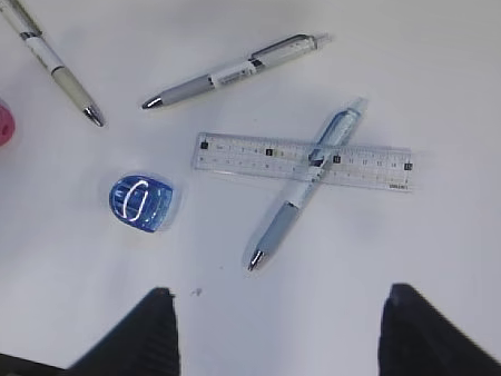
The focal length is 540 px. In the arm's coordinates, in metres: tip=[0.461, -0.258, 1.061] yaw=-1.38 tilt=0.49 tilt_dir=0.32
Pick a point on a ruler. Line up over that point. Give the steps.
Ruler: at (375, 168)
Where the gripper would land: (294, 244)
Offset right in the picture ≈ 0.058 m
Offset up in the picture ≈ 0.055 m
Picture right, in the arm's axes = (cos(yaw), sin(yaw)) = (cos(-1.38), sin(-1.38)) = (0.190, -0.982)
Picture up, in the arm's axes = (-sin(yaw), cos(yaw)) = (0.982, 0.190)
Move = offset right × picture right + offset up × picture up = 0.058 × (0.190, -0.982) + 0.055 × (0.982, 0.190) = (0.065, -0.047) m
Target = tip + move = (0.461, -0.258) + (0.065, -0.047) = (0.526, -0.305) m
Length of the move = √(0.065² + (-0.047)²) = 0.080 m
Already lined up (within 0.02 m)? 0.080 ≥ 0.02, so no
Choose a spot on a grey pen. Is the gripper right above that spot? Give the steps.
Grey pen: at (5, 1)
Where the gripper would land: (294, 244)
Offset right in the picture ≈ -0.221 m
Offset up in the picture ≈ 0.186 m
Picture right, in the arm's axes = (cos(yaw), sin(yaw)) = (cos(-1.38), sin(-1.38)) = (0.190, -0.982)
Picture up, in the arm's axes = (-sin(yaw), cos(yaw)) = (0.982, 0.190)
Move = offset right × picture right + offset up × picture up = -0.221 × (0.190, -0.982) + 0.186 × (0.982, 0.190) = (0.141, 0.252) m
Target = tip + move = (0.461, -0.258) + (0.141, 0.252) = (0.602, -0.006) m
Length of the move = √(0.141² + 0.252²) = 0.289 m
Lined up (within 0.02 m)? 0.289 ≥ 0.02, so no
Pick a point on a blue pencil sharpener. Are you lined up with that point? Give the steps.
Blue pencil sharpener: at (140, 199)
Where the gripper would land: (294, 244)
Offset right in the picture ≈ -0.107 m
Offset up in the picture ≈ 0.033 m
Picture right, in the arm's axes = (cos(yaw), sin(yaw)) = (cos(-1.38), sin(-1.38)) = (0.190, -0.982)
Picture up, in the arm's axes = (-sin(yaw), cos(yaw)) = (0.982, 0.190)
Move = offset right × picture right + offset up × picture up = -0.107 × (0.190, -0.982) + 0.033 × (0.982, 0.190) = (0.012, 0.111) m
Target = tip + move = (0.461, -0.258) + (0.012, 0.111) = (0.473, -0.147) m
Length of the move = √(0.012² + 0.111²) = 0.112 m
Lined up (within 0.02 m)? 0.112 ≥ 0.02, so no
